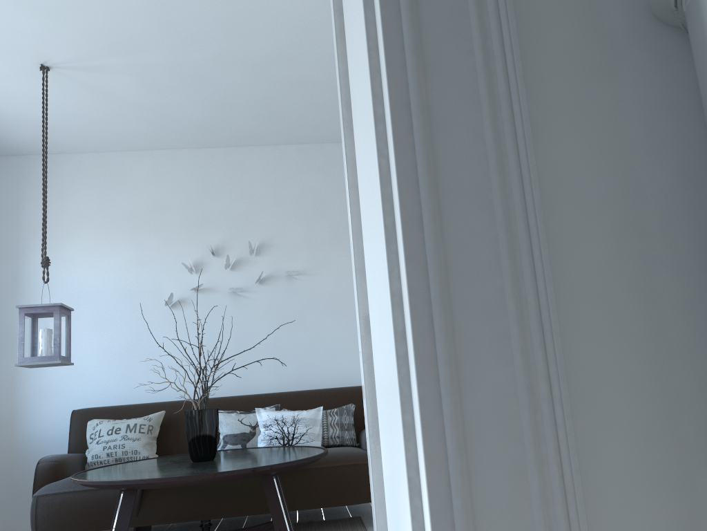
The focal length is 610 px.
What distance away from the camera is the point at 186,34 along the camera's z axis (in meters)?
3.40

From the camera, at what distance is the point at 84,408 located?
4.31 meters

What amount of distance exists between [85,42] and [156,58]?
1.27 ft

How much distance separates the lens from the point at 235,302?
4.71m

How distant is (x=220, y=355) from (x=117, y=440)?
96 cm

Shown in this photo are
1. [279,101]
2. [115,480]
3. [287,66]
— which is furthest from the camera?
[279,101]

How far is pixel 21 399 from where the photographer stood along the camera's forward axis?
444cm

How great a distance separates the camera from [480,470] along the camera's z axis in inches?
26.8

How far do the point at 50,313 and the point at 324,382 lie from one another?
6.76 ft

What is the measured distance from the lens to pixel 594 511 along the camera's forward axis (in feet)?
2.41

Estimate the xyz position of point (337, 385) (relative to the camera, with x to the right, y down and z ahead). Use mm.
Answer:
(-124, 826, 4660)

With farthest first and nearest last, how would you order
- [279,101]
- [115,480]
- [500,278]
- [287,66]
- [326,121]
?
1. [326,121]
2. [279,101]
3. [287,66]
4. [115,480]
5. [500,278]

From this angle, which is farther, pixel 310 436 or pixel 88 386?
pixel 88 386

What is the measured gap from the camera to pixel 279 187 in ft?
16.1

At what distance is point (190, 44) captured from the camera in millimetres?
3498

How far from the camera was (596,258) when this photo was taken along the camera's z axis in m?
0.80

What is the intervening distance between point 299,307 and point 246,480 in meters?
1.54

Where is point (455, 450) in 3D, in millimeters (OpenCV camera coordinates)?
(113, 192, 677)

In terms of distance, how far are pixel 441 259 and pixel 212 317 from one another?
4138mm

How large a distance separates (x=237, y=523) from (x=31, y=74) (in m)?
3.11

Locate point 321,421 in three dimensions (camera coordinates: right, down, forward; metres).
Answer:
(-0.21, 0.97, 4.09)

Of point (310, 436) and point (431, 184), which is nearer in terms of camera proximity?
point (431, 184)

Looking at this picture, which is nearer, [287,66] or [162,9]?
[162,9]
